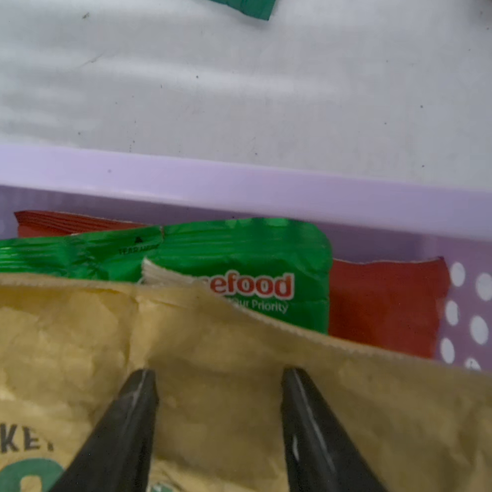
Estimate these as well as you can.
Q1. After turning this image 90 degrees to the left, is the red bag seen at column 383, row 307 in the top or bottom half? Format: JSON
A1. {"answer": "top"}

Q2. Which side of the red bag seen at column 383, row 307 do I nudge, right or left, so it ends up farther from the middle of the image? Format: JSON
A2. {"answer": "left"}

